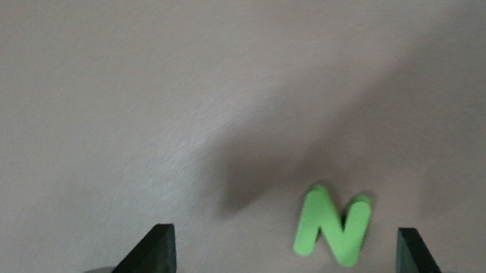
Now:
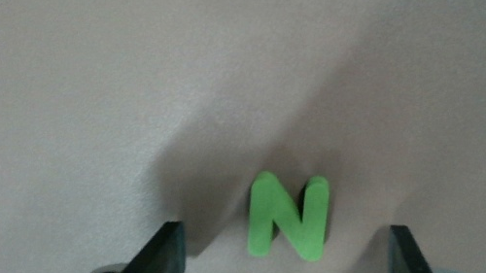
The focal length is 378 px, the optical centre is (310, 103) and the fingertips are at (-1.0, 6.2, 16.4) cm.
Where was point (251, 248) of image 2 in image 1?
[296, 247]
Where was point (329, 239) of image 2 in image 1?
[366, 247]
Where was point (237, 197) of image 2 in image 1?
[289, 201]
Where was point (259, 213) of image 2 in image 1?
[308, 219]
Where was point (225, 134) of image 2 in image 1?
[273, 139]
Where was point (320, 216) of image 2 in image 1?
[361, 224]
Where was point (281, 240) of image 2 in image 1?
[322, 244]
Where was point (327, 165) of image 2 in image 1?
[369, 177]
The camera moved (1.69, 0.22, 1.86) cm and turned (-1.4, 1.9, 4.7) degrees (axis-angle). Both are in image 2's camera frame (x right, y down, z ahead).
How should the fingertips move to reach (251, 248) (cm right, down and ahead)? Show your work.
Same point in image 1: (296, 247)
Lens distortion: small
Corrected for the turn = (296, 247) rotated by (1.4, -1.9, -4.7) degrees = (295, 238)
Shift in x = 295 − 251 = 44 px
Pixels from centre = 295 − 310 = -15 px
Depth = (focal length × move right − pixels from centre × move ahead) ÷ shift = (378 × 1.69 − (-15) × 1.86) ÷ 44 = (638.82 − (-27.9)) ÷ 44 = 666.72 ÷ 44 = 15.2 cm
Right of the camera = (x − centre x) × depth ÷ focal length = (251 − 310) × 15.2 ÷ 378 = -2.4 cm
Down from the camera = (y − centre y) × depth ÷ focal length = (248 − 103) × 15.2 ÷ 378 = 5.8 cm
From the fingertips = (right, down, depth) − fingertips = (-2.4, 5.8, 15.2) − (-1.0, 6.2, 16.4) = (-1.4, -0.4, -1.2) cm
Would the fingertips close on that exact spot? yes
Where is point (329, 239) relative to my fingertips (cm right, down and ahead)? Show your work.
Same point in image 1: (366, 247)
Lens distortion: small
Corrected for the turn = (366, 247) rotated by (1.4, -1.9, -4.7) degrees = (364, 231)
Shift in x = 364 − 329 = 35 px
Pixels from centre = 364 − 310 = 54 px
Depth = (focal length × move right − pixels from centre × move ahead) ÷ shift = (378 × 1.69 − 54 × 1.86) ÷ 35 = (638.82 − 100.44) ÷ 35 = 538.38 ÷ 35 = 15.4 cm
Right of the camera = (x − centre x) × depth ÷ focal length = (329 − 310) × 15.4 ÷ 378 = 0.8 cm
Down from the camera = (y − centre y) × depth ÷ focal length = (239 − 103) × 15.4 ÷ 378 = 5.5 cm
From the fingertips = (right, down, depth) − fingertips = (0.8, 5.5, 15.4) − (-1.0, 6.2, 16.4) = (1.8, -0.7, -1.0) cm
Would the fingertips close on that exact spot? yes
